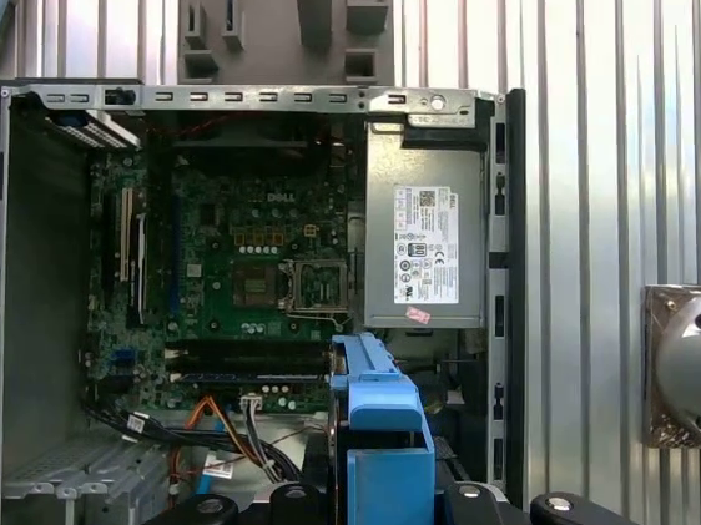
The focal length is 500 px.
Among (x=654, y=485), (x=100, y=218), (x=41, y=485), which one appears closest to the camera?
(x=41, y=485)

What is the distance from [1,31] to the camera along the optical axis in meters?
0.47

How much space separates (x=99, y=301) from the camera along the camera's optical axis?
0.46 meters

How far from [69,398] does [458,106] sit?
39.8cm

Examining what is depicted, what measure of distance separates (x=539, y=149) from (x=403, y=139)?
0.23 meters

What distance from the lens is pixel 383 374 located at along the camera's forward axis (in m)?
0.15

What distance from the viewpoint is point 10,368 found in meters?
0.33

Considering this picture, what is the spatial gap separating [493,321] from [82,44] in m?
0.47

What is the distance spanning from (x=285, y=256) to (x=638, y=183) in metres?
0.36

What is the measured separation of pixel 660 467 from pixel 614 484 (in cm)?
5.0

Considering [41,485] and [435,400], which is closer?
[41,485]

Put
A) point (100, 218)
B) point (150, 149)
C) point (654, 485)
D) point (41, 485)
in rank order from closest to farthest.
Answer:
1. point (41, 485)
2. point (150, 149)
3. point (100, 218)
4. point (654, 485)

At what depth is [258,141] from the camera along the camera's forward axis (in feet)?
1.07

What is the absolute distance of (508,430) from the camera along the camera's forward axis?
1.030 feet

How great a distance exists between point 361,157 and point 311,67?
0.605ft

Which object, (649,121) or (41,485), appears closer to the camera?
(41,485)

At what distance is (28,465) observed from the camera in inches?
13.94

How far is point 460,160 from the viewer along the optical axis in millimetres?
332

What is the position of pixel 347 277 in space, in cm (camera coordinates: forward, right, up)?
(44.5, -0.3, -1.3)

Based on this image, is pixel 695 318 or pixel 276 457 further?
pixel 695 318

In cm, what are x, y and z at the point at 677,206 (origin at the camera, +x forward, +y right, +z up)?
(50.1, 33.0, 5.7)

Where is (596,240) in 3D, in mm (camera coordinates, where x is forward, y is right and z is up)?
(497, 246, 22)

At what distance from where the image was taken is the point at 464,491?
0.11m
